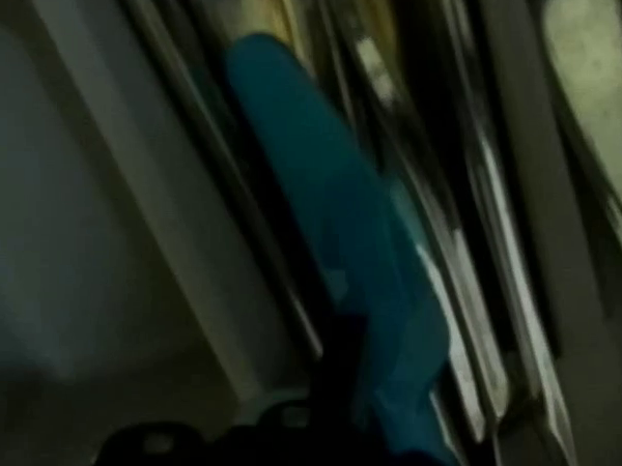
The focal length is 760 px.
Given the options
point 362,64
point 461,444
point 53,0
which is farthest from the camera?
point 461,444

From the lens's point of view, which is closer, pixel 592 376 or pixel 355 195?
pixel 355 195

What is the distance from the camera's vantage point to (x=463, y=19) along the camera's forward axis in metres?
0.12

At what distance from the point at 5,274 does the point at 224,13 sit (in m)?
0.08

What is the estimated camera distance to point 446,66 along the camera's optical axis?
0.425ft

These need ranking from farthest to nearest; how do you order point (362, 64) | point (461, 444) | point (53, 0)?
point (461, 444)
point (362, 64)
point (53, 0)

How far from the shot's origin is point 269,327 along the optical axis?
153 millimetres

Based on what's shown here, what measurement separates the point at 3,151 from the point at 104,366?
0.175ft

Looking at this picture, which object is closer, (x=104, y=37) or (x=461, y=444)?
(x=104, y=37)

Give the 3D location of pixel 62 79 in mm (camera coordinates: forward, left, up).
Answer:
(165, 49, 31)

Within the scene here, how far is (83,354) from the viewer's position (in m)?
0.19

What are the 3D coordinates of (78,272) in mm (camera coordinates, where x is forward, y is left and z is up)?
(180, 51, -9)

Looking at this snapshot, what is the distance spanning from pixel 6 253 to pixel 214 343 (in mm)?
65

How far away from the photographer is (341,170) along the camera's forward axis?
139 millimetres

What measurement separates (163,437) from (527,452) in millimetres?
105

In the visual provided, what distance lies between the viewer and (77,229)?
0.18m

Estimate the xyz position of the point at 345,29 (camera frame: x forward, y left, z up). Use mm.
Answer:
(138, -7, 36)

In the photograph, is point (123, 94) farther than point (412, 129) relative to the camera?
No

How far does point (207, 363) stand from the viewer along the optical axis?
179 millimetres

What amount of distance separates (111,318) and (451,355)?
0.259 feet

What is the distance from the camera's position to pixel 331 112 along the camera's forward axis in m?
0.14

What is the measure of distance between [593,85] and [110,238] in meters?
0.11

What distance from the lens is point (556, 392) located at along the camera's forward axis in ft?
0.53
